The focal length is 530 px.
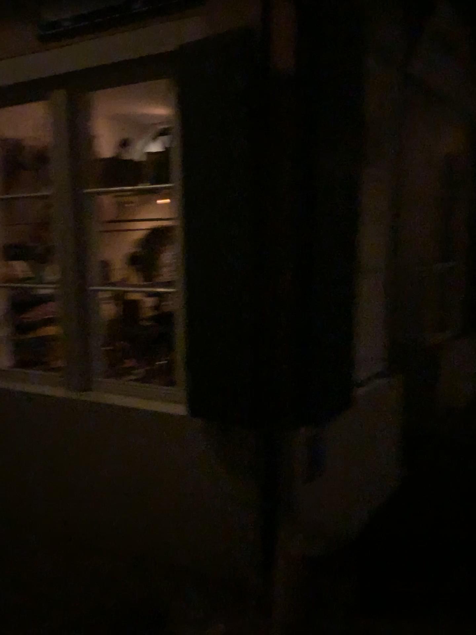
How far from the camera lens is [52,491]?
9.25 ft

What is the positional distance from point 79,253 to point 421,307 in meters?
2.42

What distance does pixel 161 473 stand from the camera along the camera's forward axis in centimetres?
248

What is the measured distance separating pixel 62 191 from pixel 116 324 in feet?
2.45

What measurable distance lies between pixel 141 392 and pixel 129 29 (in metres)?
1.65

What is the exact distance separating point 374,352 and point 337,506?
93cm

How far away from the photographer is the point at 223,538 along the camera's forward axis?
2.37 meters

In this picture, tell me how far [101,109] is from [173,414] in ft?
9.22

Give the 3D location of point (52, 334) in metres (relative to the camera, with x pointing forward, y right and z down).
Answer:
(3.10, -1.08, 0.14)

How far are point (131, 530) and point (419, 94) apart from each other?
302 centimetres

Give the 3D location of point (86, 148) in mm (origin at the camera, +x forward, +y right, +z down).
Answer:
(2586, -734, -790)

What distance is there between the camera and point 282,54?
2.01 m

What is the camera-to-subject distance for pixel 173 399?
8.15 feet

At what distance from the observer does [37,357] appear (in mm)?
3119

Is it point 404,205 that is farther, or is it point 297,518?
point 404,205

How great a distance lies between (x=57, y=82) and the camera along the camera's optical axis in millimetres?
2535

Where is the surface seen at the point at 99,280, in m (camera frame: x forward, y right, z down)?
(2.73, -0.71, -0.16)

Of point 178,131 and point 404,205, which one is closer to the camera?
point 178,131

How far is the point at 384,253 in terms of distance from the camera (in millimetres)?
3119

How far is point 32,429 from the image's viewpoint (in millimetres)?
2844
